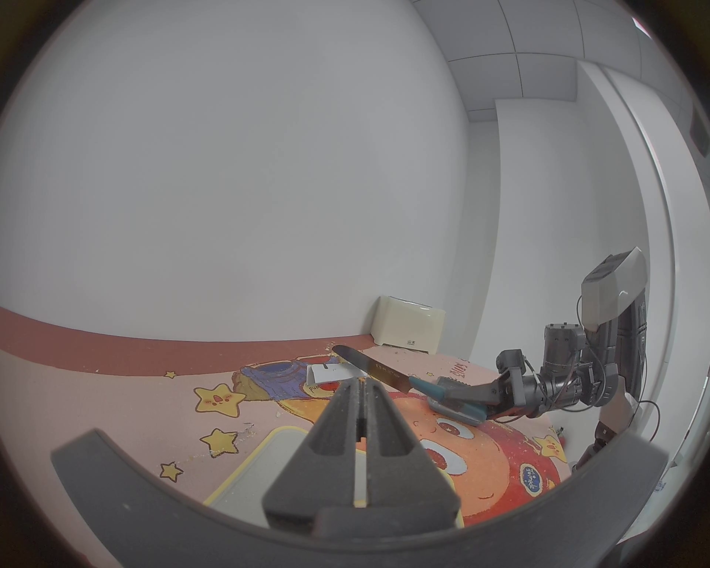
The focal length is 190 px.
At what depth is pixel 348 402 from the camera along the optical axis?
67 mm

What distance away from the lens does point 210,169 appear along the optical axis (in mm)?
246

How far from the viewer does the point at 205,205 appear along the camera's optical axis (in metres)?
0.258

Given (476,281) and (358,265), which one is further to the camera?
(476,281)

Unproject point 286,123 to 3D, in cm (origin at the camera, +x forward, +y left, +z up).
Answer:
(31.9, 15.0, 34.2)

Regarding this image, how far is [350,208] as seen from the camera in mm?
511

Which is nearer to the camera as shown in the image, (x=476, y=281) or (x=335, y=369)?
(x=335, y=369)

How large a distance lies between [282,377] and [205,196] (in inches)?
12.95

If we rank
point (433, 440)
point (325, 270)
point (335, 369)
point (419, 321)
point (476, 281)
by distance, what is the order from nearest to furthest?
point (433, 440)
point (335, 369)
point (325, 270)
point (419, 321)
point (476, 281)

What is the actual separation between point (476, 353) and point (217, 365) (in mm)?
1391

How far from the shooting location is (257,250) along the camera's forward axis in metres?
0.350

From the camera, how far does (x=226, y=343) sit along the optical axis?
31.9 cm

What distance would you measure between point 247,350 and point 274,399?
148 mm

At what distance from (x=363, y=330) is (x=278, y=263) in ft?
1.324

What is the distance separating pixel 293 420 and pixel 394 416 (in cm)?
20.2

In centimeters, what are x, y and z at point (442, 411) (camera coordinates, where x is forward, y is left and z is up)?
(27.0, -14.4, -21.4)

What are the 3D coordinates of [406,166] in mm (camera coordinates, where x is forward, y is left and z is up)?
(658, -192, 455)

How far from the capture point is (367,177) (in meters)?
0.528

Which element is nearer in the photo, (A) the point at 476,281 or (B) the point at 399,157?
(B) the point at 399,157

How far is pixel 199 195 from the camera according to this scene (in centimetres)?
24.6

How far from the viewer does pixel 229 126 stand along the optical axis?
0.243 meters

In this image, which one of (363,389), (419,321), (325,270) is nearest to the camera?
(363,389)

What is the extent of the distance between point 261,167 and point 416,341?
0.641m
